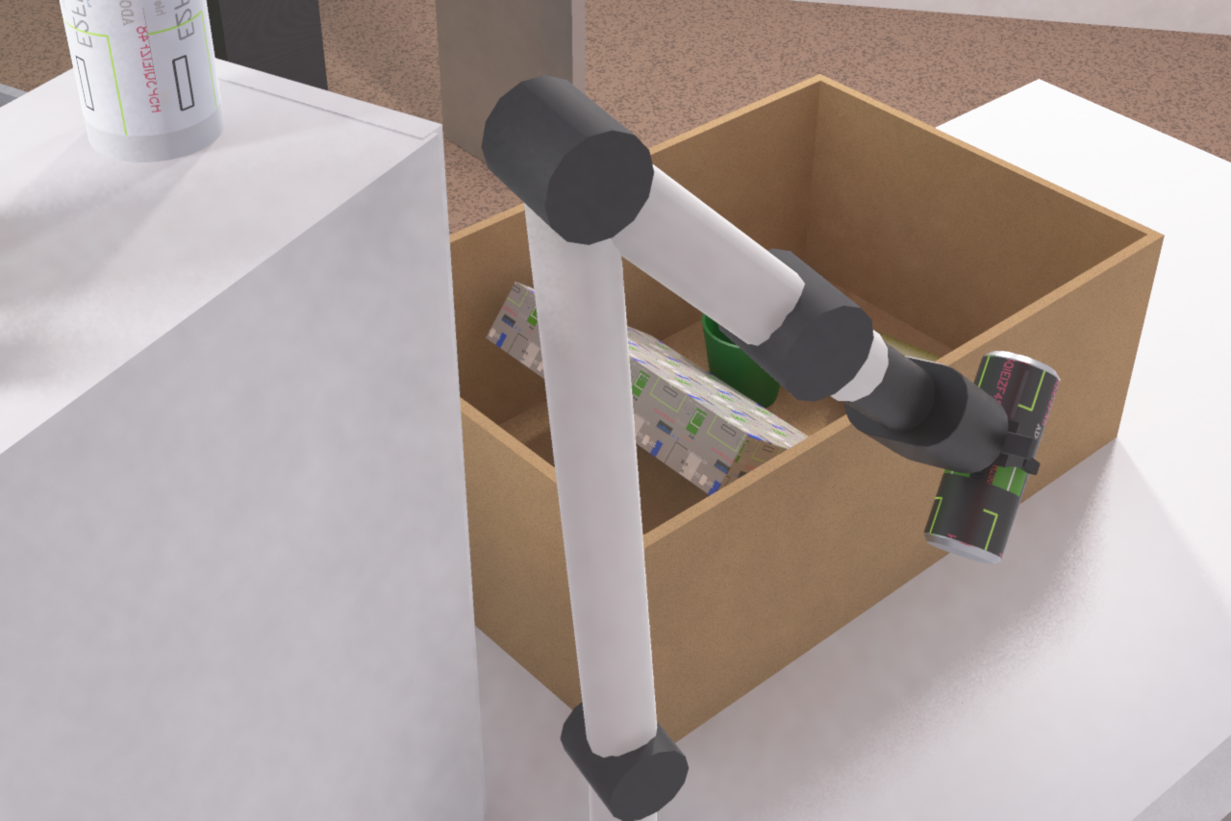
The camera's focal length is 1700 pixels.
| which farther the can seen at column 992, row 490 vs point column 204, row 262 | The can seen at column 992, row 490 |
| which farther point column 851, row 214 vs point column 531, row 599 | Point column 851, row 214 |
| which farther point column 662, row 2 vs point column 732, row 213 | Point column 662, row 2 |
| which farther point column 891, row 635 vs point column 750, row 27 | Point column 750, row 27 |
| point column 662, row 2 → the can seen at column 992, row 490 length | 11.6 ft |
